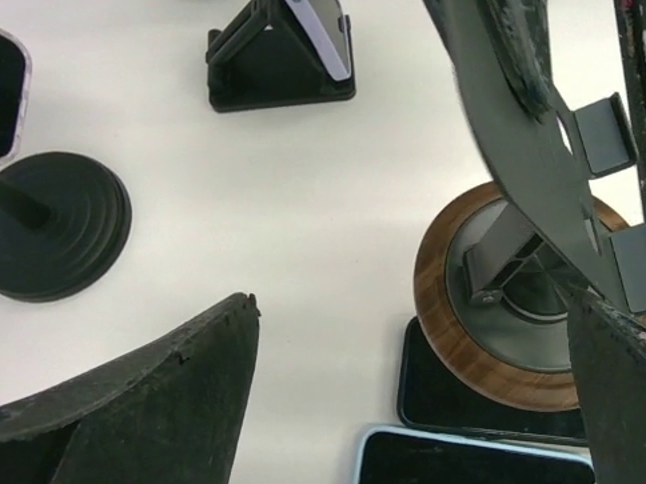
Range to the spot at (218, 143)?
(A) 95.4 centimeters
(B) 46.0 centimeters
(B)
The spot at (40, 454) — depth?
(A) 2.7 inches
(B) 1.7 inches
(A)
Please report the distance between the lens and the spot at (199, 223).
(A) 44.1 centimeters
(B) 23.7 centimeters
(A)
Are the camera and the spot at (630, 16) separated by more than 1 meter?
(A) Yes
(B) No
(B)
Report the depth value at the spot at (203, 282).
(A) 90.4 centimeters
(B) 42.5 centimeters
(B)
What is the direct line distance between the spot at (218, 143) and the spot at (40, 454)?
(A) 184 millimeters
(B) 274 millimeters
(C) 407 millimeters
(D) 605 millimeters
(C)
